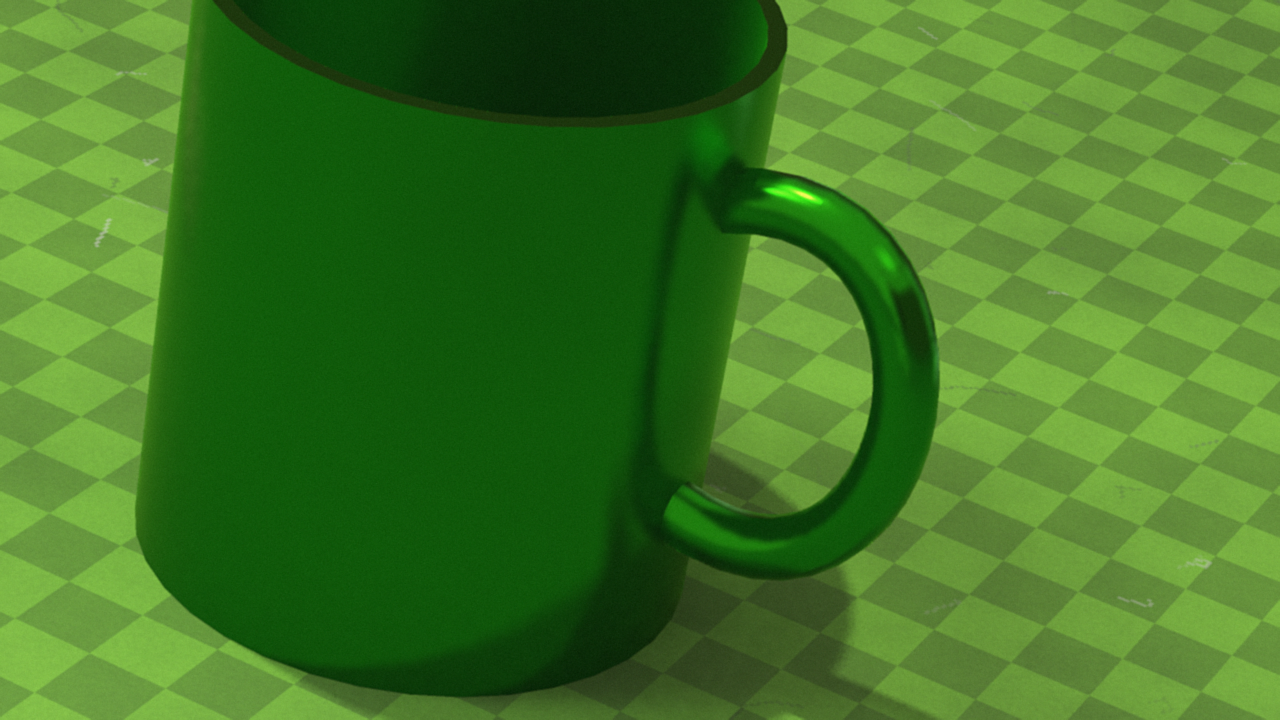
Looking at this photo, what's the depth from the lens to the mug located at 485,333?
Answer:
Approximately 0.567m.
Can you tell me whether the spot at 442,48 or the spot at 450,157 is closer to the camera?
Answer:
The spot at 450,157 sits closer.
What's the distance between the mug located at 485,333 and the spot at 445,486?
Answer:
Estimated: 0.026m.
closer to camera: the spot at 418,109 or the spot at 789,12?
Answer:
The spot at 418,109 sits closer.
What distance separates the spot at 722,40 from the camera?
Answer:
I'd estimate 0.612m.
